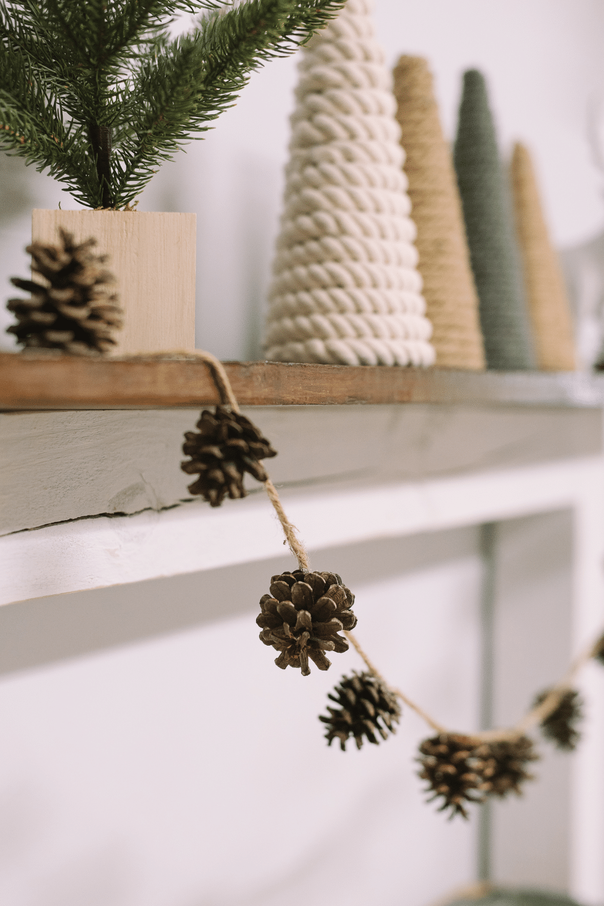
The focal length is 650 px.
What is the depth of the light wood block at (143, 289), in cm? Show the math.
Endpoints: (32, 239), (196, 239)
Physical size ≈ 9.3 cm
Size in pixels = 196 - 32 = 164 px
Depth = focal length × physical size / size in pixels = 650 × 9.3 / 164 = 36.9 cm
